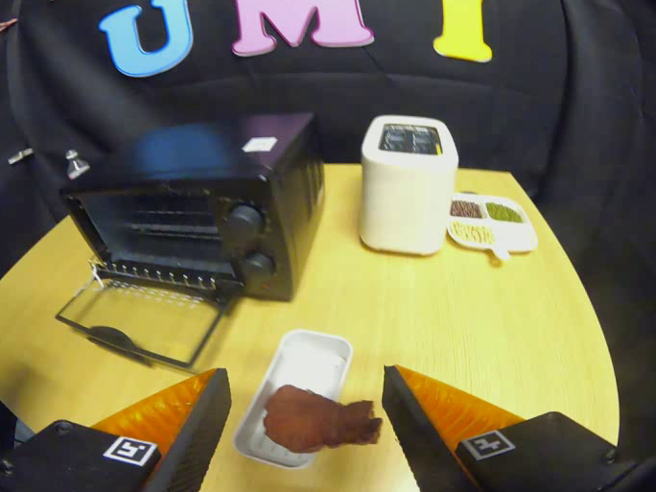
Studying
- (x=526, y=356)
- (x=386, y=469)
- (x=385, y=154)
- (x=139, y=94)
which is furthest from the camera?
(x=139, y=94)

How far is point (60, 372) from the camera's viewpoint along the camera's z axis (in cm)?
28.0

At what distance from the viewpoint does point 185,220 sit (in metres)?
0.46

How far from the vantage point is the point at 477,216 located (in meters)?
0.47

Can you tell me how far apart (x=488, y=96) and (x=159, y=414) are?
2.952ft

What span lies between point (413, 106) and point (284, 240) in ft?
1.98

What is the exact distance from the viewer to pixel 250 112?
2.410 feet

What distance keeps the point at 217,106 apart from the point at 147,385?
2.495ft

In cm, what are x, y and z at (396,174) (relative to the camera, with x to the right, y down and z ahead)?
(8.3, -9.8, 36.0)

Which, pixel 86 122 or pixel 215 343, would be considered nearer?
pixel 215 343

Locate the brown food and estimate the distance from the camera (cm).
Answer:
(318, 421), 19.9 cm

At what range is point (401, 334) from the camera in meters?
0.33

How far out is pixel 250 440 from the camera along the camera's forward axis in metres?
0.22

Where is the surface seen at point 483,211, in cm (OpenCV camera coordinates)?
(26.3, -6.6, 48.1)

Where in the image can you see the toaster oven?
(202, 205)

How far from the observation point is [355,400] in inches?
10.69

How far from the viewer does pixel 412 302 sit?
1.212 ft

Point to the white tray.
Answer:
[308, 364]

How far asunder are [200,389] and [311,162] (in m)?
0.38

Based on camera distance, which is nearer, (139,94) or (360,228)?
(360,228)
